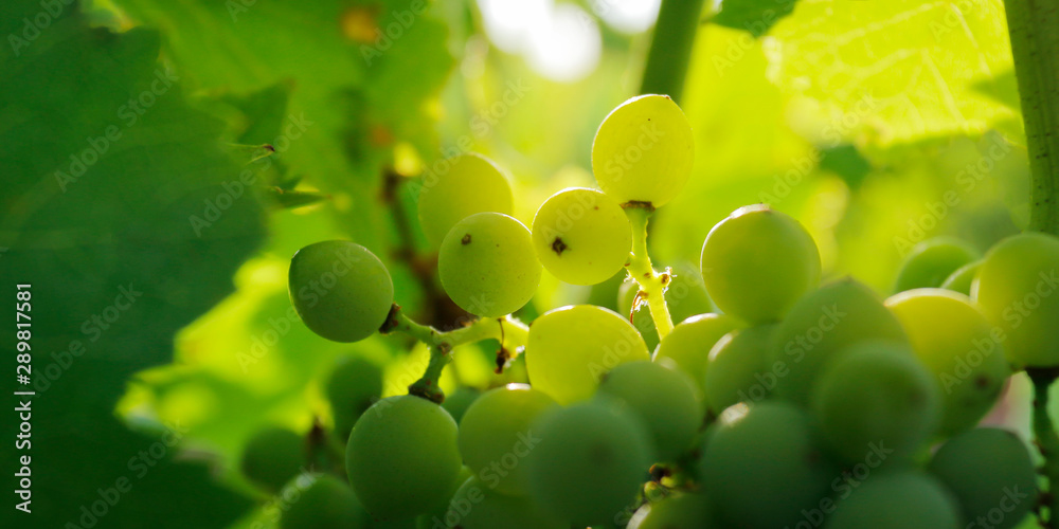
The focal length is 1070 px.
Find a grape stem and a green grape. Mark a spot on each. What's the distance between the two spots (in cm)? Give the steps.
Grape stem: at (453, 340), depth ≈ 14.4 cm
Green grape: at (954, 352), depth ≈ 11.7 cm
Offset across the image ≈ 5.7 cm
Depth offset = 14.4 - 11.7 = 2.7 cm
Total distance = √(offset across the image² + depth offset²) = √(5.7² + 2.7²) = 6.3 cm
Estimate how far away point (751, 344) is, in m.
0.125
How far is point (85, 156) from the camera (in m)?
0.138
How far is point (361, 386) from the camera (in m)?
0.173
